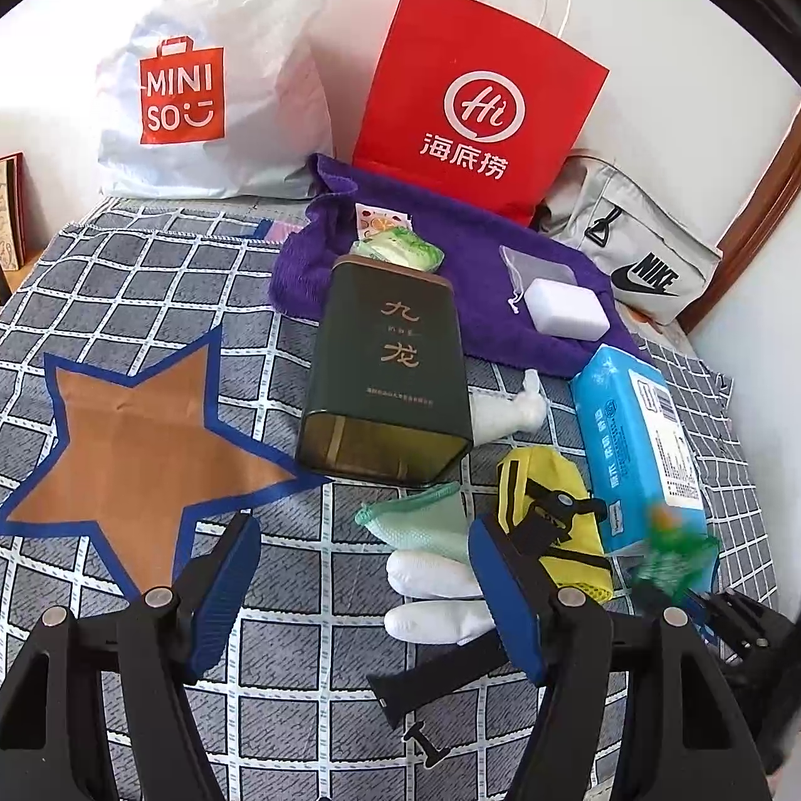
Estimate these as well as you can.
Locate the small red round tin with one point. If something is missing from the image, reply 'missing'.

missing

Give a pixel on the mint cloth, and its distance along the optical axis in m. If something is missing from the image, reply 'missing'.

(422, 519), 0.194 m

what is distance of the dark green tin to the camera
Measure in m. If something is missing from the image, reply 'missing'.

0.181 m

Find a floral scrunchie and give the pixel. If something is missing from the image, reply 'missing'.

missing

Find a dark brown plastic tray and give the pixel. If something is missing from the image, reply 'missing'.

missing

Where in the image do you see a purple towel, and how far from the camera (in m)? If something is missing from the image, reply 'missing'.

(497, 266), 0.370 m

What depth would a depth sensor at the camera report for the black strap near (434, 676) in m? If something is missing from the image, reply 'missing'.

0.157 m

